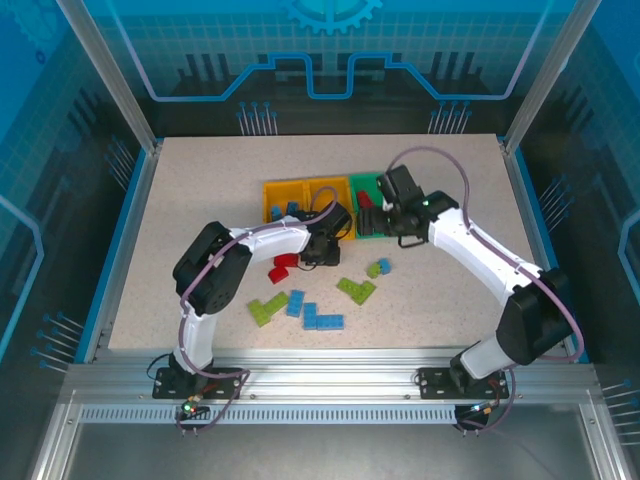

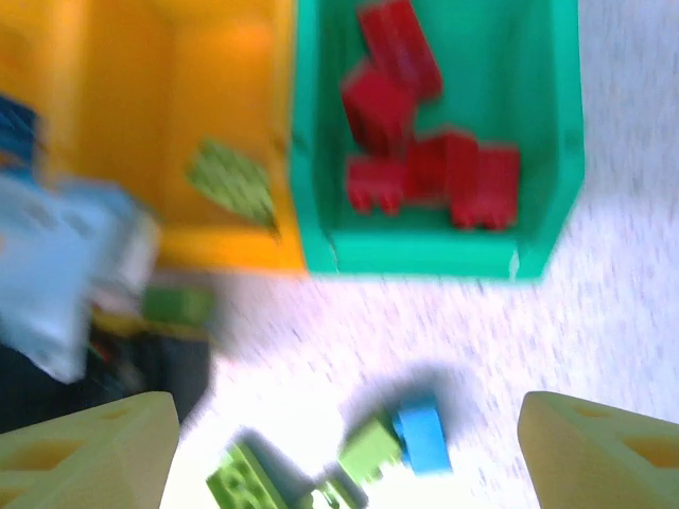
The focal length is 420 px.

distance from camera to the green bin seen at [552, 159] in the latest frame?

The distance from the camera to the green bin seen at [552, 159] in the latest frame is 17.3 centimetres.

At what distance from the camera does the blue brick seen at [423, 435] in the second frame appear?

The blue brick seen at [423, 435] in the second frame appears at a camera distance of 21.1 centimetres.

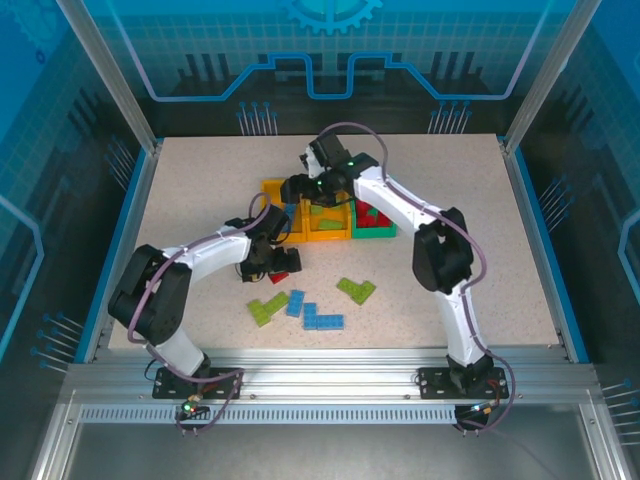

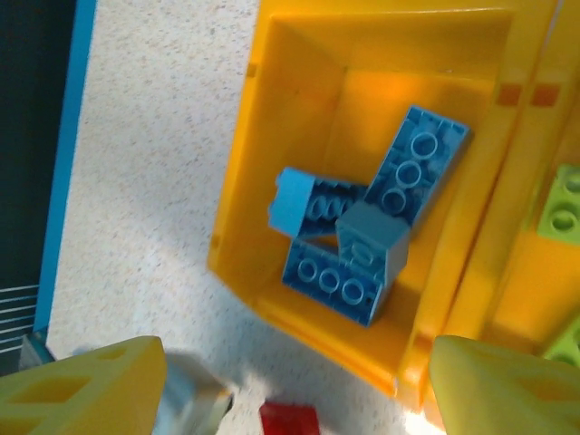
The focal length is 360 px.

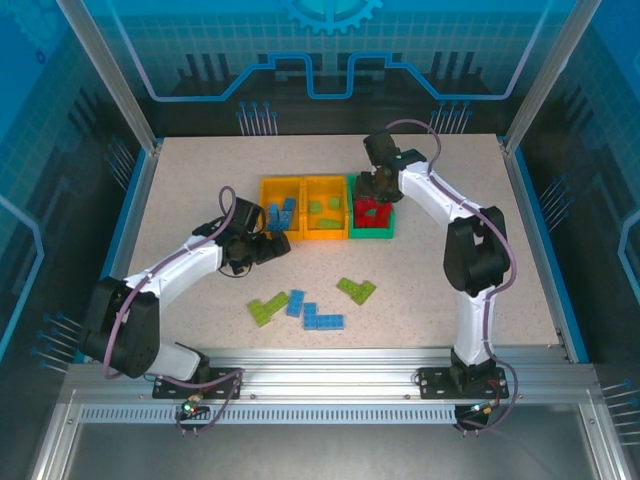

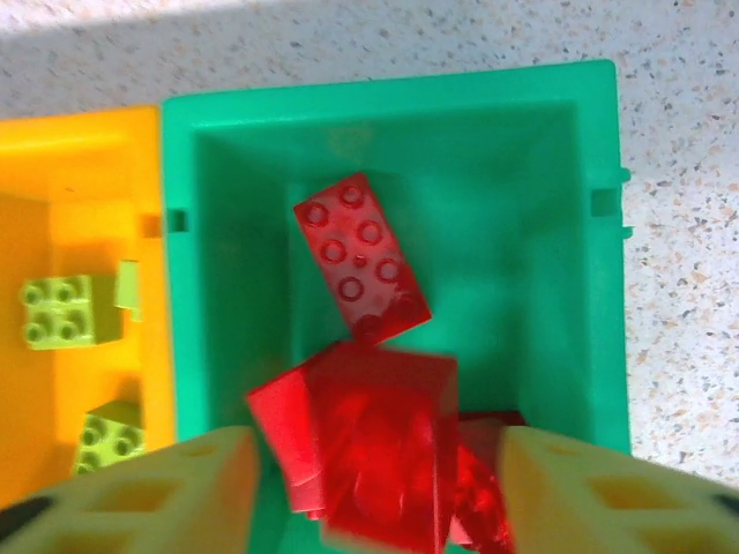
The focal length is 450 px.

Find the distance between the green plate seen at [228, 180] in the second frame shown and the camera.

From where the picture was taken, the green plate seen at [228, 180] in the second frame shown is about 24.9 centimetres away.

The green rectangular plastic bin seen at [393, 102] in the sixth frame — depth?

Looking through the camera, the green rectangular plastic bin seen at [393, 102] in the sixth frame is about 11.6 centimetres away.

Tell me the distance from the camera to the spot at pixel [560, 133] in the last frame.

Seen from the camera, the spot at pixel [560, 133] in the last frame lies at a depth of 12.3 centimetres.

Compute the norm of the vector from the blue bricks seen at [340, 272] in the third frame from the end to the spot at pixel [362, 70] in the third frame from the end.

From the blue bricks seen at [340, 272] in the third frame from the end to the spot at pixel [362, 70] in the third frame from the end it is 12.4 centimetres.

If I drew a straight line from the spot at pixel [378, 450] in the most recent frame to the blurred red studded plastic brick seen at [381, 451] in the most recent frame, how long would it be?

The actual distance between the spot at pixel [378, 450] in the most recent frame and the blurred red studded plastic brick seen at [381, 451] in the most recent frame is close to 0.1 centimetres.

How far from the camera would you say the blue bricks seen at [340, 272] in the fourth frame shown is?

Relative to the camera, the blue bricks seen at [340, 272] in the fourth frame shown sits at a depth of 20.8 centimetres.

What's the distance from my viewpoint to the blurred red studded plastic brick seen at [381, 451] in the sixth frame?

The camera is separated from the blurred red studded plastic brick seen at [381, 451] in the sixth frame by 11.0 centimetres.

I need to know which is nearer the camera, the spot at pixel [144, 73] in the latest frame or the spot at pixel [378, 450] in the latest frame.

Checking the spot at pixel [144, 73] in the latest frame against the spot at pixel [378, 450] in the latest frame, the one with less depth is the spot at pixel [378, 450] in the latest frame.

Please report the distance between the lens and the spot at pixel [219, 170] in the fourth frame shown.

In camera coordinates, the spot at pixel [219, 170] in the fourth frame shown has a depth of 30.0 centimetres.

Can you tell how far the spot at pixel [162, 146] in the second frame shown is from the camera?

The distance between the lens and the spot at pixel [162, 146] in the second frame shown is 27.6 centimetres.

